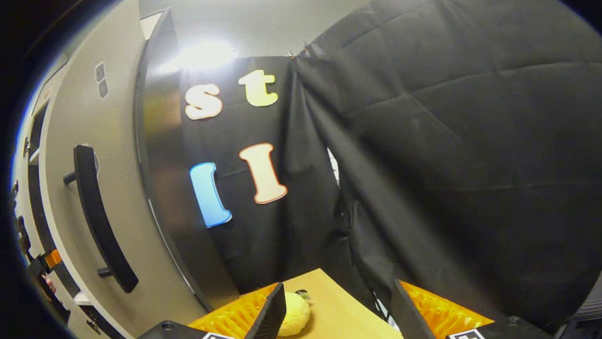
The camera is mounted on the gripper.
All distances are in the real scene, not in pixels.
point-to-point distance the spot at <291, 318>–the spot at <457, 285> - 58 centimeters
more distant of the spot at <291, 318> / the spot at <245, 39> - the spot at <245, 39>
the spot at <468, 118> camera distance - 46 centimeters
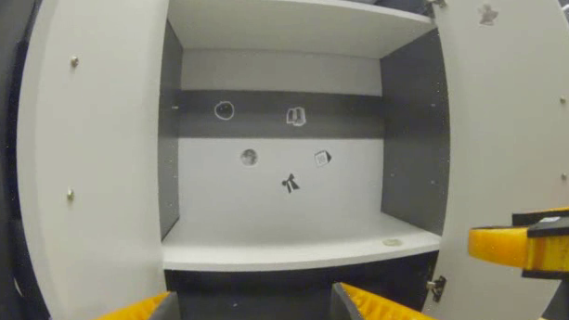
point-to-point distance the spot at <119, 275>–the spot at <245, 147> - 54 centimeters
more distant of the spot at <223, 92> / the spot at <443, 254> - the spot at <223, 92>
the spot at <120, 289> camera distance - 26 centimeters
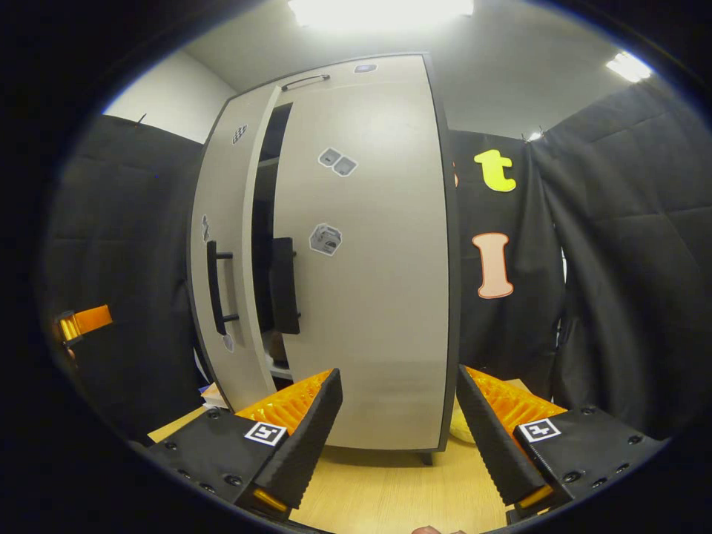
point-to-point distance the spot at <506, 186>–the spot at <470, 183> - 20 centimeters
more distant of the spot at <506, 186> / the spot at <289, 135> - the spot at <506, 186>
the spot at <317, 228> camera distance - 32 centimeters
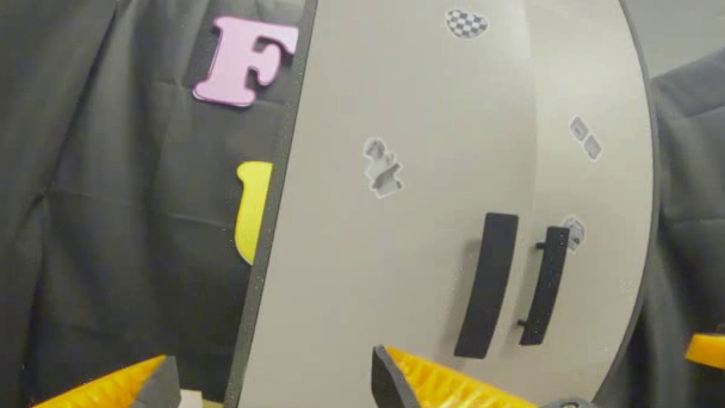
point-to-point distance the spot at <94, 49>–the spot at <125, 203> - 85 centimeters
more distant of the spot at <13, 296> / the spot at <94, 49> - the spot at <94, 49>
the spot at <205, 339> camera distance - 130 centimeters
